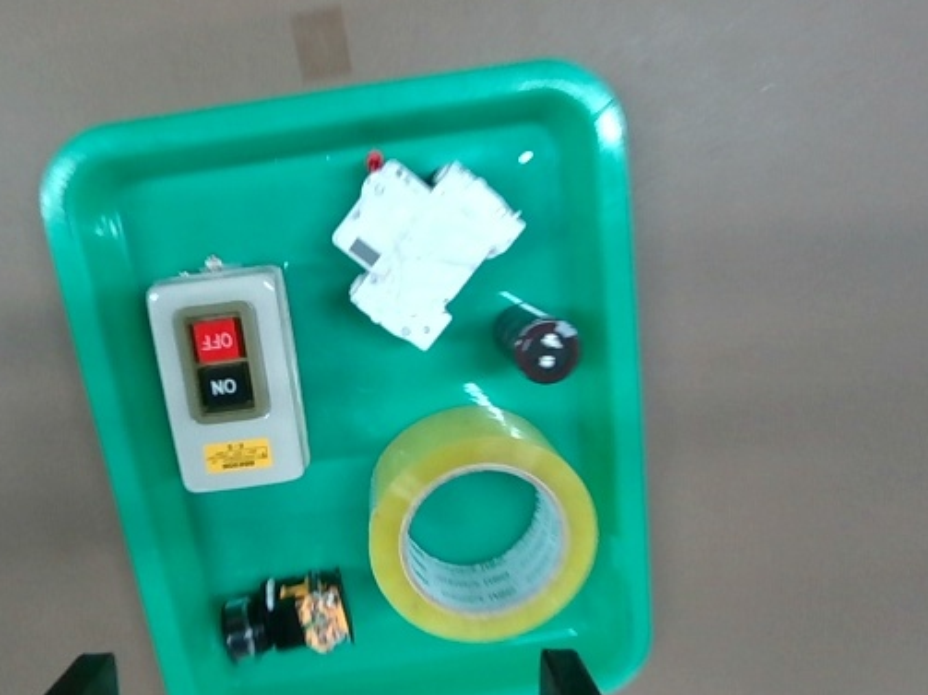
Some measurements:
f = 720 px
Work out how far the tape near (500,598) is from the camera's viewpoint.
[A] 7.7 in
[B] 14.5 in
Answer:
B
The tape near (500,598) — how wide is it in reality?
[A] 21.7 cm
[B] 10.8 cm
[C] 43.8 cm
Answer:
B
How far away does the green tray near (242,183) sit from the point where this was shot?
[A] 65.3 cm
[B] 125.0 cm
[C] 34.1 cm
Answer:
C
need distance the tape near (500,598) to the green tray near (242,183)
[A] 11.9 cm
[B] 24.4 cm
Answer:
B
